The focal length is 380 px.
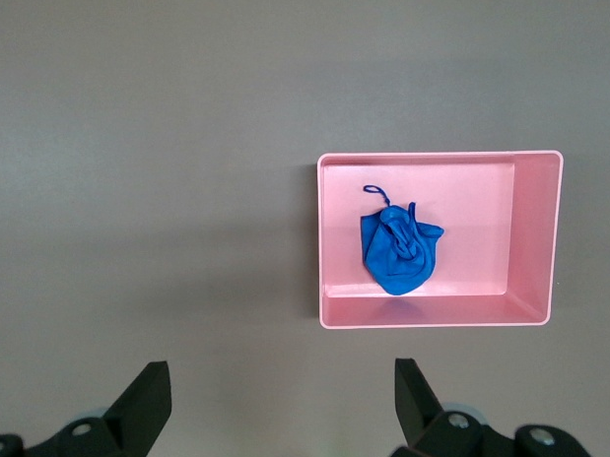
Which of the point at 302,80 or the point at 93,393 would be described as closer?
the point at 302,80

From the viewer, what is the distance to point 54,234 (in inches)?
24.23

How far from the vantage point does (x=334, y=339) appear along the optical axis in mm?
635

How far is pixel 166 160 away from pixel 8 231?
28.9 cm

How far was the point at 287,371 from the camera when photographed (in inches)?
25.43

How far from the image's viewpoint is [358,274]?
24.26 inches

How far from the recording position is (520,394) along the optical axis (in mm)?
643

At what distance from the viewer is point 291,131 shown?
0.581 metres

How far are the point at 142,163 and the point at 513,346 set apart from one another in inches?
26.49

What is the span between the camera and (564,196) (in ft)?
1.926

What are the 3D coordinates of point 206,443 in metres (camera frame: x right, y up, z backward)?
(-0.175, -0.382, -0.672)

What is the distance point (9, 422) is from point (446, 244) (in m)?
0.813

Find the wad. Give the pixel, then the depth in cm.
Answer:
[400,250], 56.7 cm

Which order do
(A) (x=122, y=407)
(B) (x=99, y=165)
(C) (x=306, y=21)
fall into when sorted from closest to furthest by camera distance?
(A) (x=122, y=407) → (C) (x=306, y=21) → (B) (x=99, y=165)

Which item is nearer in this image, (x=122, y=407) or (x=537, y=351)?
(x=122, y=407)

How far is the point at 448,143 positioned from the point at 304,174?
226 mm

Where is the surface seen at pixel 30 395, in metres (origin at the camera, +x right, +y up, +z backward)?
(-0.479, -0.291, -0.663)

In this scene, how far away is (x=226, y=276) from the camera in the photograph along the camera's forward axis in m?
0.621
